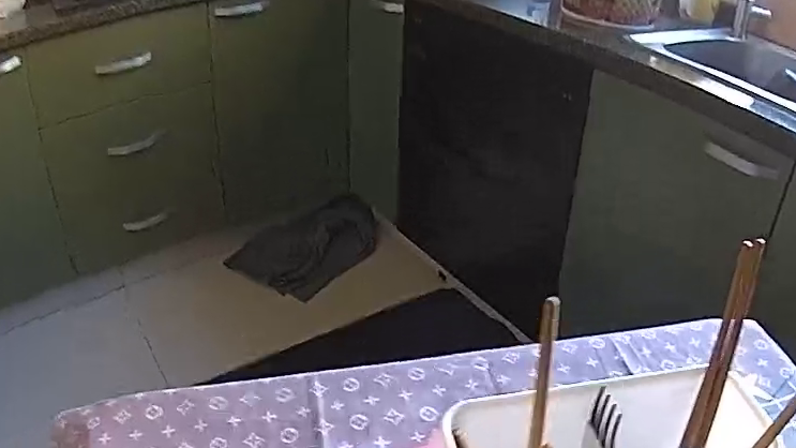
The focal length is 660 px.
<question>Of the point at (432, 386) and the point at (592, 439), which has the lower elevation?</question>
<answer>point at (432, 386)</answer>
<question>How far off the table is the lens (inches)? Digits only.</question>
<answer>14.2</answer>
